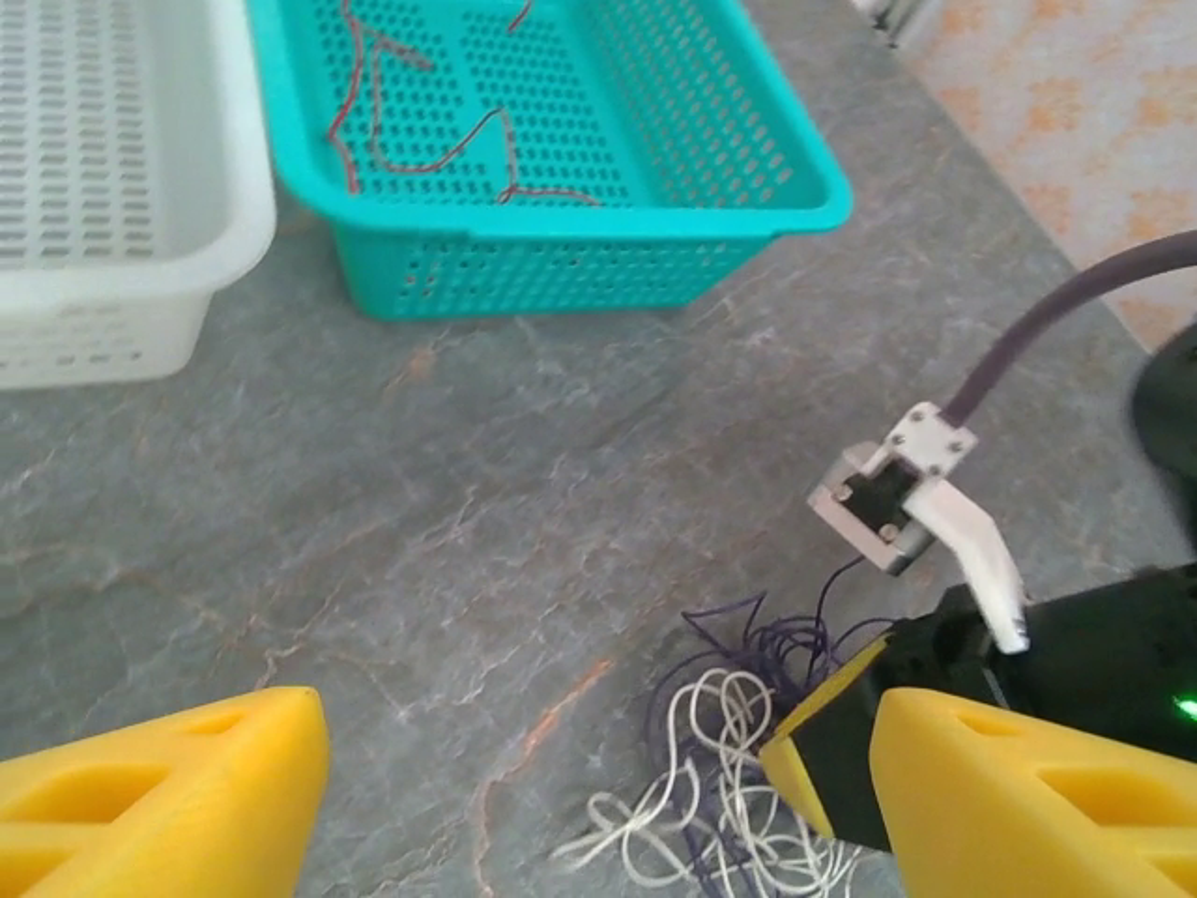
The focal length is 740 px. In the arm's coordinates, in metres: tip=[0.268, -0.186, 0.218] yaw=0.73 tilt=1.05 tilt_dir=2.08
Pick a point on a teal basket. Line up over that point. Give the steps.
Teal basket: at (655, 107)
Spot straight below the gripper: (404, 841)
Gap right in the picture ≈ 0.096 m
Gap up in the picture ≈ 0.410 m
Picture right, in the arm's axes = (cos(yaw), sin(yaw)) = (cos(0.73), sin(0.73)) = (0.745, 0.667)
Picture up, in the arm's axes = (-sin(yaw), cos(yaw)) = (-0.667, 0.745)
Move = gap right · picture right + gap up · picture up = 0.096 · (0.745, 0.667) + 0.410 · (-0.667, 0.745) = (-0.202, 0.369) m
New position = tip + move = (0.268, -0.186) + (-0.202, 0.369) = (0.066, 0.183) m
Length of the move = √((-0.202)² + 0.369²) = 0.421 m
Lined up before the move (within 0.02 m)? 0.421 ≥ 0.02, so no
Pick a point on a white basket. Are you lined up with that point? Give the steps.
White basket: at (135, 163)
Spot straight below the gripper: (404, 841)
Gap right in the picture ≈ -0.169 m
Gap up in the picture ≈ 0.287 m
Picture right, in the arm's axes = (cos(yaw), sin(yaw)) = (cos(0.73), sin(0.73)) = (0.745, 0.667)
Picture up, in the arm's axes = (-sin(yaw), cos(yaw)) = (-0.667, 0.745)
Move = gap right · picture right + gap up · picture up = -0.169 · (0.745, 0.667) + 0.287 · (-0.667, 0.745) = (-0.317, 0.101) m
New position = tip + move = (0.268, -0.186) + (-0.317, 0.101) = (-0.049, -0.085) m
Length of the move = √((-0.317)² + 0.101²) = 0.333 m
Lined up (within 0.02 m)? 0.333 ≥ 0.02, so no
